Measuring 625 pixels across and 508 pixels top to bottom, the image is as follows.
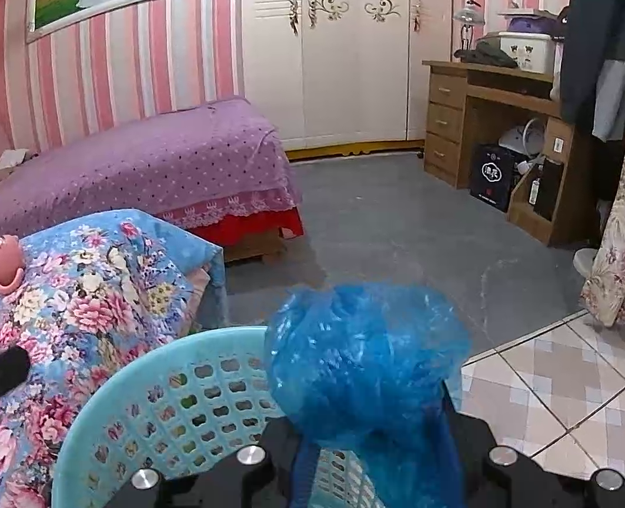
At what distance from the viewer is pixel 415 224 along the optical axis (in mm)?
1561

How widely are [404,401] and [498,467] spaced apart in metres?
0.030

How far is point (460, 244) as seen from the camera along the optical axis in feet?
4.556

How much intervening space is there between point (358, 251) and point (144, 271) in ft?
3.309

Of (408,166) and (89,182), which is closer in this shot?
(89,182)

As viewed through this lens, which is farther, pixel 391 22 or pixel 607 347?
pixel 391 22

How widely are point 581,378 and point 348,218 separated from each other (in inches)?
47.04

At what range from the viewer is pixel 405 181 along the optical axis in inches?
81.69

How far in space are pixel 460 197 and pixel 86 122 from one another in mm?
2927

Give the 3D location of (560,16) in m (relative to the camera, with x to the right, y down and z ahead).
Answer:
(1.167, -1.285, 1.233)

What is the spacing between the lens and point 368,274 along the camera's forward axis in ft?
4.107

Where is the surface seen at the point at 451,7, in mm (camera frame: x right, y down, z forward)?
(976, -1995, 2225)

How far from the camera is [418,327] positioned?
9.5 centimetres

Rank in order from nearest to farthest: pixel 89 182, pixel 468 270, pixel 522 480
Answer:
pixel 522 480 < pixel 89 182 < pixel 468 270

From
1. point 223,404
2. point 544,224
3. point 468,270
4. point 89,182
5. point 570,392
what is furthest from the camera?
point 544,224

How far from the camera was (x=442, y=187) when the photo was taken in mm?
1976

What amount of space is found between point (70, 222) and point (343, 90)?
2.255 metres

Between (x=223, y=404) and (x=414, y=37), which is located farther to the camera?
(x=414, y=37)

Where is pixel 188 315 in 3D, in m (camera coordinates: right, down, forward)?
(-0.182, 0.084, 0.501)

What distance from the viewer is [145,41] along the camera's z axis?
2347 millimetres

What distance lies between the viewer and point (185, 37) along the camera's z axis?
7.988ft

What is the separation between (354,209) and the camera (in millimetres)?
1758

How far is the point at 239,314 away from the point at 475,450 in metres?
1.084
